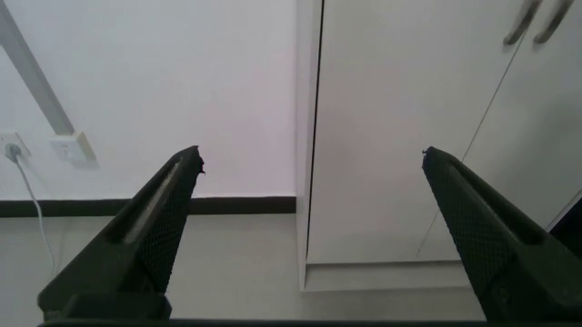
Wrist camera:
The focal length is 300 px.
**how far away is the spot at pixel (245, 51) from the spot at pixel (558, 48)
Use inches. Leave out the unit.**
16.3

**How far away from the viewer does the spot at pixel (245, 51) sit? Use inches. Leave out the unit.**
19.9

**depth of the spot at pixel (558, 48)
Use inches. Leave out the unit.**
11.7

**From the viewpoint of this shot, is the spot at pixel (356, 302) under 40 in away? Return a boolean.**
True

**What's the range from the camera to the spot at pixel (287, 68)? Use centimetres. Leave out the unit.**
52.3

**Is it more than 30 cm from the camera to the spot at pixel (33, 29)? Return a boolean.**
True

